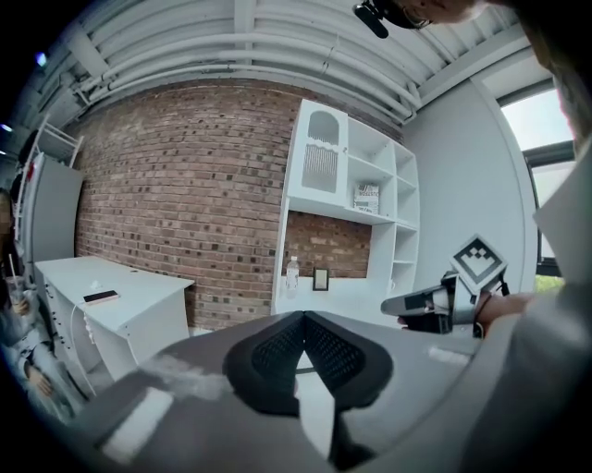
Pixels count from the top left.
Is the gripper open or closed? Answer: The gripper looks closed, with its fingertips meeting or nearly meeting.
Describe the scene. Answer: A fisheye view shows a room with a brick wall, a white desk on the left and a tall white shelving unit near the middle. Black gripper fingers are in the foreground, and a hand on the right is near a device with a black-and-white square marker. White pipes and beams run across the ceiling, and there is a window on the right.
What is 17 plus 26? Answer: 17 plus 26 is 43.
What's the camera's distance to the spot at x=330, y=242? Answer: 100.7 cm
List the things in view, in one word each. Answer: Desk, bottle, shelves, wall, window, pipes, gripper, hand, marker, frame
